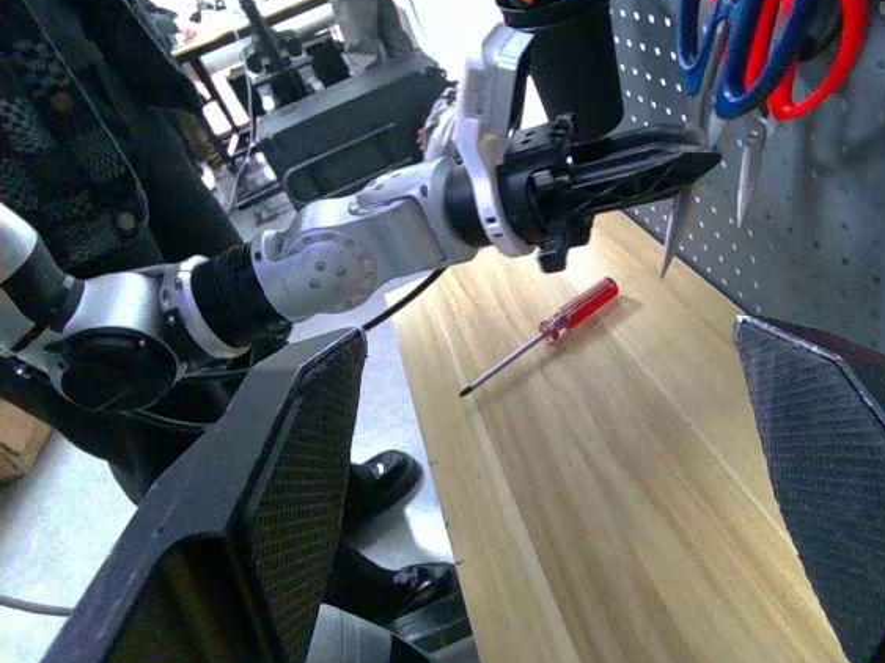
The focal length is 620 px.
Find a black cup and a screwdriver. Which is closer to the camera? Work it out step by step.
Black cup: at (574, 66), depth ≈ 43.3 cm
Screwdriver: at (602, 294), depth ≈ 56.8 cm
Comparison: 43.3 < 56.8
Closer: black cup
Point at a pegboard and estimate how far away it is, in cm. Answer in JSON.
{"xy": [871, 239], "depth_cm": 33.3}
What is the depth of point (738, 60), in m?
0.29
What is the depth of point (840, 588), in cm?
7.5
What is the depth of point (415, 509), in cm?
130.4
